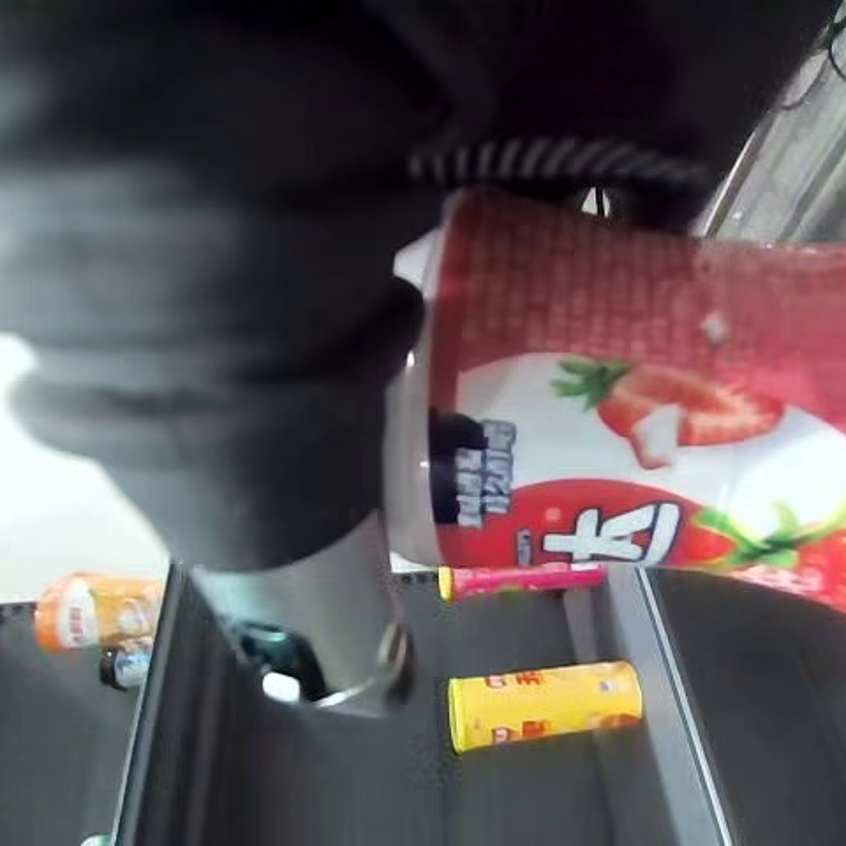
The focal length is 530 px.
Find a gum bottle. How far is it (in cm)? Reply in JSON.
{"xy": [691, 478], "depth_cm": 7.9}
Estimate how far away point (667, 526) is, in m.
0.083
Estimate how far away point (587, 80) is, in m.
0.064
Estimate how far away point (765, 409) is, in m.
0.075
